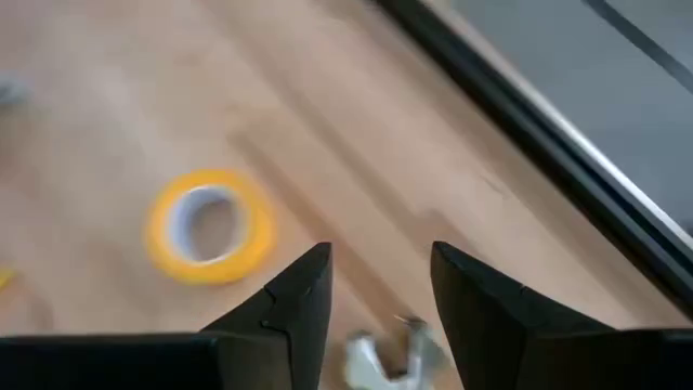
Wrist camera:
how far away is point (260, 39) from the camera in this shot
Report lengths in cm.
Around 24.5 centimetres
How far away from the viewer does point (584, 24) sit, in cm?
Around 122.4 centimetres
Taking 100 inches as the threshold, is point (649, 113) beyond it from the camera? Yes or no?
No
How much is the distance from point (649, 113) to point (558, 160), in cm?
Around 127.8 centimetres
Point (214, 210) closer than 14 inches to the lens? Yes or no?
Yes
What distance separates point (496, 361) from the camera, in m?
Around 0.068 metres
